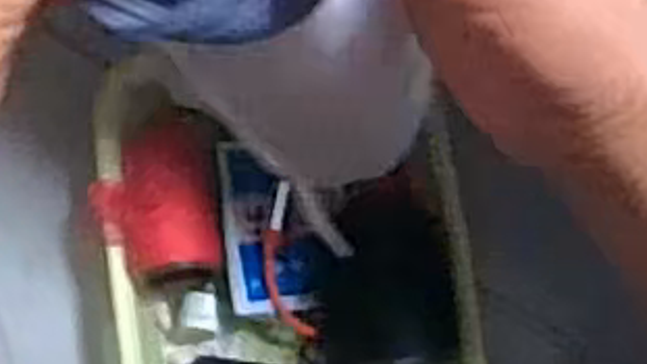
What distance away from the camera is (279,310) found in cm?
78.1

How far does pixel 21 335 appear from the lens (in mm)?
811

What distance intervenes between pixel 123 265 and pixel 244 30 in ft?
1.579

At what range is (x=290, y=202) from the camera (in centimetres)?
78.0

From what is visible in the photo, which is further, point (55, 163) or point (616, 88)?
point (55, 163)

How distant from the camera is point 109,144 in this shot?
76.2 cm

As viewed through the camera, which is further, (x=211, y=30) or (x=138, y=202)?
(x=138, y=202)

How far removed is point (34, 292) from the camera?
0.822 metres

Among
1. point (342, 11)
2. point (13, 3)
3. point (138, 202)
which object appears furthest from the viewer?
point (138, 202)

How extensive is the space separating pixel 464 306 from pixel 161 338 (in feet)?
0.657

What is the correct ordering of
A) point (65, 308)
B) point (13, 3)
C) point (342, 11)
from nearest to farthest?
point (13, 3)
point (342, 11)
point (65, 308)

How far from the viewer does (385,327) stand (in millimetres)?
802

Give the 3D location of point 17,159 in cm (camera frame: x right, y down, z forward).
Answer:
(-20.3, -1.5, 82.3)

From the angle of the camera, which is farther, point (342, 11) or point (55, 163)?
point (55, 163)

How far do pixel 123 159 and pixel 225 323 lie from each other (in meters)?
0.122

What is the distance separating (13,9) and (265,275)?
516 millimetres

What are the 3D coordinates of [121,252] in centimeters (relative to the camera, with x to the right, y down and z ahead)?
(-12.3, 4.3, 75.4)

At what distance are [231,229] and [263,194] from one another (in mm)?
30

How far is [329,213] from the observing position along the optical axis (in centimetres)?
79.0

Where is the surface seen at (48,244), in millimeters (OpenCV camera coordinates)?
(-185, 42, 830)

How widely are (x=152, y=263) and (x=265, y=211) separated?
0.252 feet

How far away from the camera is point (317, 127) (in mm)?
366

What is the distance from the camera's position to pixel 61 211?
2.747 ft
